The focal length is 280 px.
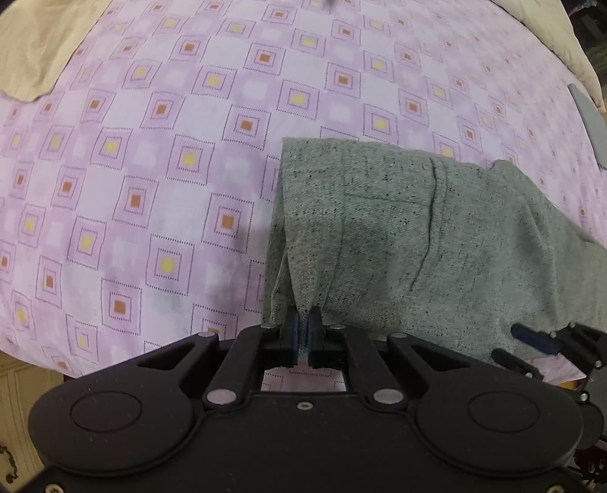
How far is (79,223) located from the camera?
0.598 feet

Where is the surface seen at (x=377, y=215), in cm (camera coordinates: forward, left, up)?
(16.5, -4.2, 2.2)

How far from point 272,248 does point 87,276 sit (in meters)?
0.158

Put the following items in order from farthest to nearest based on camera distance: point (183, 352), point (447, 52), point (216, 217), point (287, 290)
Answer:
point (447, 52) → point (216, 217) → point (287, 290) → point (183, 352)

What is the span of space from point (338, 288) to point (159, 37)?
317 millimetres

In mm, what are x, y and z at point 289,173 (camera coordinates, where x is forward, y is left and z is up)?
(165, 10, 48)

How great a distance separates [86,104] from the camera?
188 millimetres

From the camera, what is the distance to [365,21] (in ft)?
0.870

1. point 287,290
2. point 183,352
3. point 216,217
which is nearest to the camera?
point 183,352

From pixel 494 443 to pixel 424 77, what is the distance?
35.6cm

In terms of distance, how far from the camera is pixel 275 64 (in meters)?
0.233

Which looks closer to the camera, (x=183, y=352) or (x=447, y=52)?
(x=183, y=352)

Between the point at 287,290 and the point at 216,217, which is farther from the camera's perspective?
the point at 216,217

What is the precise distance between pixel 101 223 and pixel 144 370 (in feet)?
0.601

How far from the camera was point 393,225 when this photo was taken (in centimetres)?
16.7

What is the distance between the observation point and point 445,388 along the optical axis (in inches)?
2.33

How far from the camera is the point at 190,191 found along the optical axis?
207 mm

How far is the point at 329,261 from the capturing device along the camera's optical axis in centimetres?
15.6

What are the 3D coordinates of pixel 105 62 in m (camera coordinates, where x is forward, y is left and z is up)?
(0.195, 0.219, 0.208)

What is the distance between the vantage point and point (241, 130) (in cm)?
21.9

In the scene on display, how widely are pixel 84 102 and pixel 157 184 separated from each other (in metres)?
0.141

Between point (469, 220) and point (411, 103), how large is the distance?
6.19 inches
